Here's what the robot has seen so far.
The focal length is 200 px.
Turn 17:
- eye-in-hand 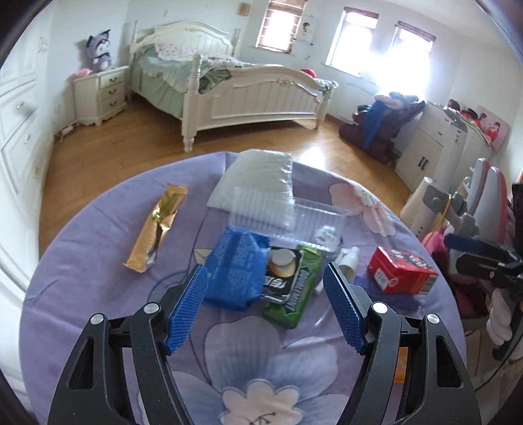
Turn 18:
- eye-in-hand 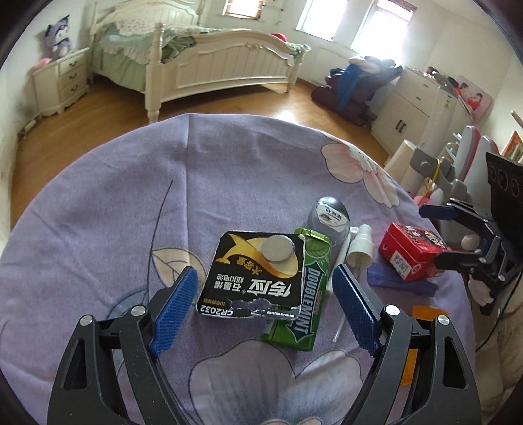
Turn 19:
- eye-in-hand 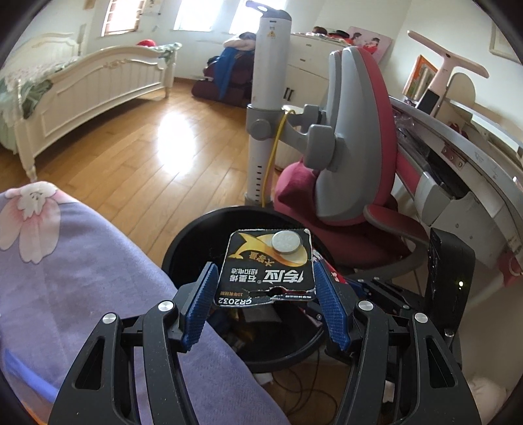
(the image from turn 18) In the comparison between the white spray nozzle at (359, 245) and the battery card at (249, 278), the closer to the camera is the battery card.
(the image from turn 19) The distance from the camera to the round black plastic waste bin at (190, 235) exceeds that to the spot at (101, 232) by 17 centimeters.
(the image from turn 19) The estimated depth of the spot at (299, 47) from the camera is 144 centimeters.
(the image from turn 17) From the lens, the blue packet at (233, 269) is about 16 centimeters away.
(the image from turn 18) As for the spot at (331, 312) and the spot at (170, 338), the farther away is the spot at (331, 312).
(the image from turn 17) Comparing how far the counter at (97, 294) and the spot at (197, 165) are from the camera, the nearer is the counter at (97, 294).
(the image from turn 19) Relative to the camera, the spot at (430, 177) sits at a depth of 18 centimeters.
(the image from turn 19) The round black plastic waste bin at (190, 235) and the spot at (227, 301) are 22 centimeters apart.
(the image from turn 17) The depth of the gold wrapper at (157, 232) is 18 centimeters.
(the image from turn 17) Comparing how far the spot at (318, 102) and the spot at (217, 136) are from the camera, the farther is the spot at (318, 102).
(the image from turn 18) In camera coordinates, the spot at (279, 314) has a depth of 10 centimeters.
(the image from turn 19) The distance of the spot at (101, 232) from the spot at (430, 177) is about 35 centimeters.
